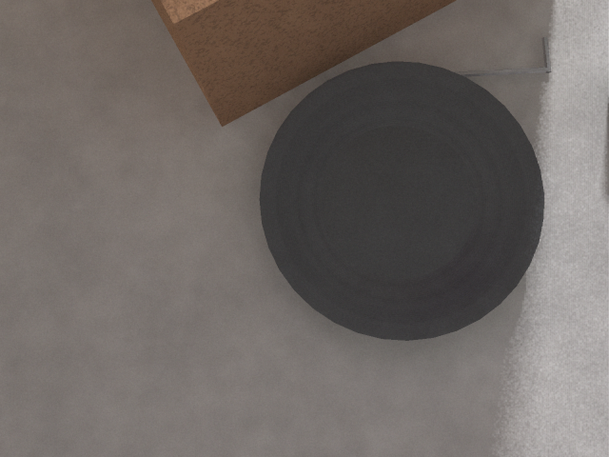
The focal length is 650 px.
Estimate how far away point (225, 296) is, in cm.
47.4
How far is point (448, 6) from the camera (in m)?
0.505
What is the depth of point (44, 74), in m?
0.502
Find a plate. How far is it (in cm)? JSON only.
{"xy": [402, 201], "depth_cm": 47.9}
